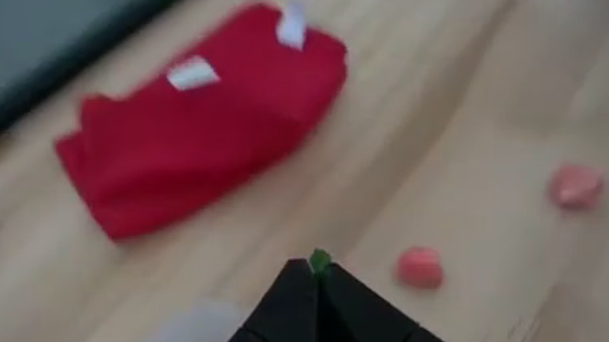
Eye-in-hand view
Input: Which is nearest the camera out of the spot at (237, 145) and the spot at (310, 37)? Reply in plain English.
Output: The spot at (237, 145) is closest.
Input: Is the spot at (261, 339) nearer to the camera than the spot at (397, 161), or the other way round? Reply in plain English.
Output: The spot at (261, 339).
Input: Tell me how far into the scene the spot at (159, 285) sits, measured from the camera. No need to be exact. Reply in plain English.
Output: The camera is 12in from the spot at (159, 285).
Input: How far into the scene is the spot at (273, 171), counting from the camera? No need to be exact. Reply in plain English.
Output: Maybe 15in.
